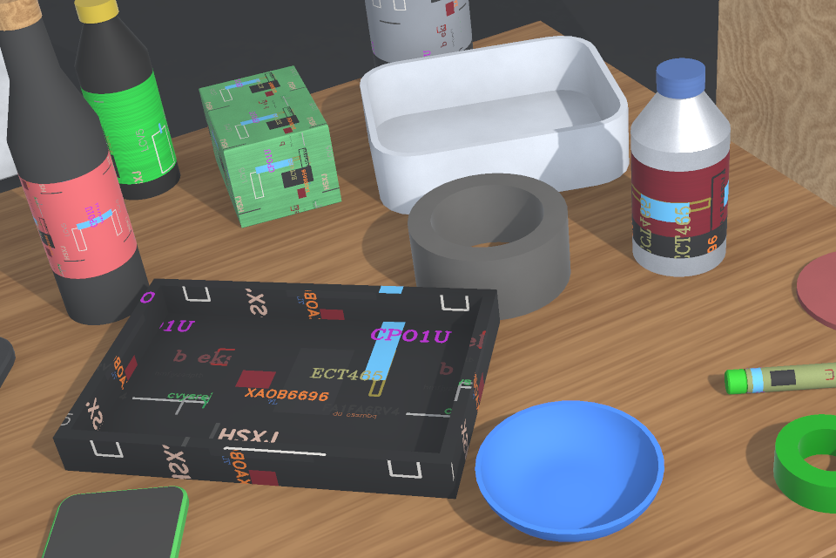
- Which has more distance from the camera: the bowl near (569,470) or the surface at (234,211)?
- Checking the surface at (234,211) against the bowl near (569,470), the farther from the camera turns out to be the surface at (234,211).
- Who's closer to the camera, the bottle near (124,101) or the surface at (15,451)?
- When the bottle near (124,101) and the surface at (15,451) are compared by distance to the camera, the closer is the surface at (15,451).
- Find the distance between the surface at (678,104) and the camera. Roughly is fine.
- The surface at (678,104) has a depth from the camera of 30 inches.
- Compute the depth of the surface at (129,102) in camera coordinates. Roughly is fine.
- The camera is separated from the surface at (129,102) by 37 inches.
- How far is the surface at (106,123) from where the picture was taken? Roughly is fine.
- The depth of the surface at (106,123) is 37 inches.
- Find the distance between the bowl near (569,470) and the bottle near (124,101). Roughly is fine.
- The distance of the bowl near (569,470) from the bottle near (124,101) is about 18 inches.
